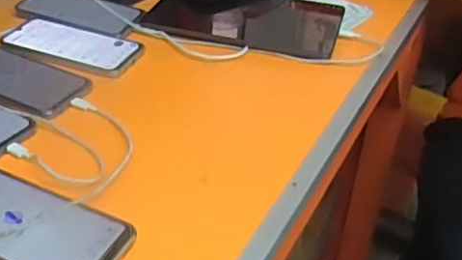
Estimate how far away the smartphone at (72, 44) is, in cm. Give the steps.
Opposite edges: (9, 32), (133, 62)
Actual size parallel to the image plane ≈ 15.7 cm
Size in the image = √((133 - 9)² + (62 - 32)²) = 128 px
Focal length ≈ 610 px
Depth = focal length × actual size / size in the image = 610 × 15.7 / 128 = 74.8 cm
